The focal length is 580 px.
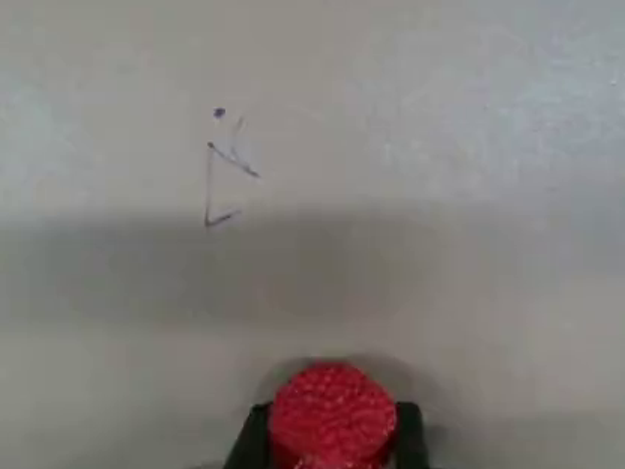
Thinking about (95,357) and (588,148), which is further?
(95,357)

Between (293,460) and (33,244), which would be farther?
(33,244)

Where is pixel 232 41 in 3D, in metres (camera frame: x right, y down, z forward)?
(-0.021, -0.051, 0.156)

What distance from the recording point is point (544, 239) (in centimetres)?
14.9

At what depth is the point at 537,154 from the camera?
14.8 cm

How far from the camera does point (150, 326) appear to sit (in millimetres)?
165

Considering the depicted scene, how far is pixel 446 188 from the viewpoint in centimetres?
15.1

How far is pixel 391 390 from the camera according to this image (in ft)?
0.52

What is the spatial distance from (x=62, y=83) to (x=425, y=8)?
0.326 ft

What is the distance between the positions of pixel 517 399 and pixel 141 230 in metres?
0.11

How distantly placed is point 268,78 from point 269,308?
0.202 feet

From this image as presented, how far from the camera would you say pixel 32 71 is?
16.4 cm

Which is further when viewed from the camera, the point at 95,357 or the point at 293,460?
the point at 95,357

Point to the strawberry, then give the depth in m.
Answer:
(331,424), 0.135 m

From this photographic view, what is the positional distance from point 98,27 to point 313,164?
0.07 m

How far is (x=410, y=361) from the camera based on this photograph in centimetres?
15.6

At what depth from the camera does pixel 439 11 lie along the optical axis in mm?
148

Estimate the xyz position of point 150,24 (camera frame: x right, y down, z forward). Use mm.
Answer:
(-43, -56, 158)
